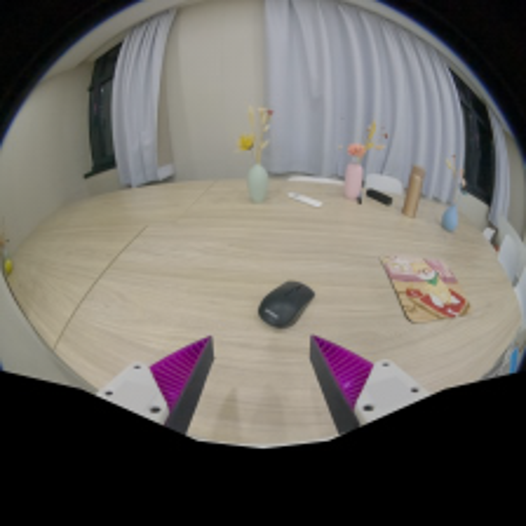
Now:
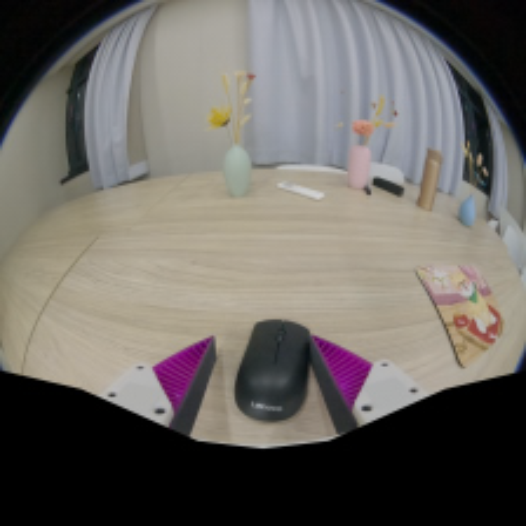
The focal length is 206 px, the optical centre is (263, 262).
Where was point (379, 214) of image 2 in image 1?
[363, 219]
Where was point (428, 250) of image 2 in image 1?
[398, 246]
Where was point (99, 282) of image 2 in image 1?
[158, 256]
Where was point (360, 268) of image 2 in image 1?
[338, 254]
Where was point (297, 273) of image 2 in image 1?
[296, 254]
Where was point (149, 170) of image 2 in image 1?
[174, 172]
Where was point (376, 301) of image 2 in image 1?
[345, 272]
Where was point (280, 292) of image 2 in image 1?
[285, 263]
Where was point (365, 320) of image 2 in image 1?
[335, 281]
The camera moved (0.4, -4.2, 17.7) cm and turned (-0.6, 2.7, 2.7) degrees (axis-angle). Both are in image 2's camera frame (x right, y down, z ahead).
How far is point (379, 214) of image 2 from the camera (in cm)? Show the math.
Same point in image 1: (363, 219)
Lens distortion: too large to triangulate
Depth by eye ~ 44.4 cm
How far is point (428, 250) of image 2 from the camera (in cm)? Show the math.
Same point in image 1: (398, 246)
Lens distortion: too large to triangulate
Depth by eye ~ 32.9 cm
